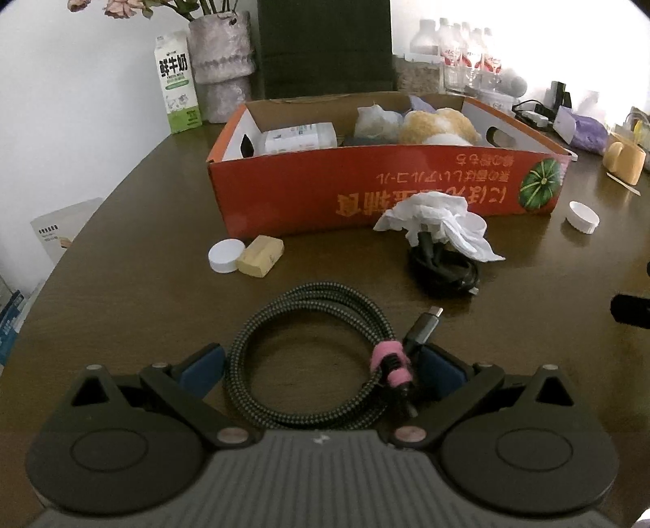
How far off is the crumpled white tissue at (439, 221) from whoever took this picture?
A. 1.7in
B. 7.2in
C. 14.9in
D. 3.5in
B.

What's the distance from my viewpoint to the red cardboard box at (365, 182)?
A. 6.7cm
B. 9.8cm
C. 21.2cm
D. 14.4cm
C.

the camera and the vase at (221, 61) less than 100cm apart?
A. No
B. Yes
B.

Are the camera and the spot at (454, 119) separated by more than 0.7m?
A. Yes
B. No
B.

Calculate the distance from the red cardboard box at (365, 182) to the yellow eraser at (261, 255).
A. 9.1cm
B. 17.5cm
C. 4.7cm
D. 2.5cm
A.

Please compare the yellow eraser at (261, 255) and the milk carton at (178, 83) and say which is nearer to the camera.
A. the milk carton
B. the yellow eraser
B.

